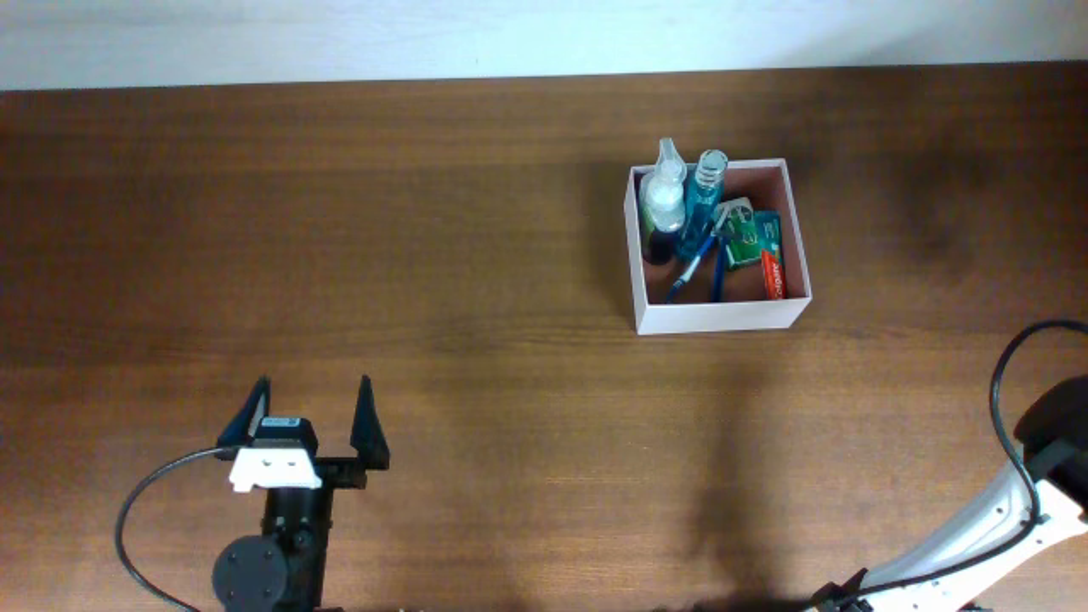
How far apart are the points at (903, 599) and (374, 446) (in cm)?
47.0
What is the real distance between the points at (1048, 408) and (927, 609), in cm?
19.5
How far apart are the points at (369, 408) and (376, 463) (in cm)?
5.3
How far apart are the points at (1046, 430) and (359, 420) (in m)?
0.546
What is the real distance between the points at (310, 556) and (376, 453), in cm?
10.2
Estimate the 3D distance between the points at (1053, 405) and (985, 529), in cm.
11.0
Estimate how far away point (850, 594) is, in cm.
70.6
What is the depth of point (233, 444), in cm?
68.5
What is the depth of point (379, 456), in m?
0.704
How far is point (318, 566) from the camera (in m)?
0.664
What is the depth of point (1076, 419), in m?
0.535
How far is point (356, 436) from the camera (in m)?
0.686
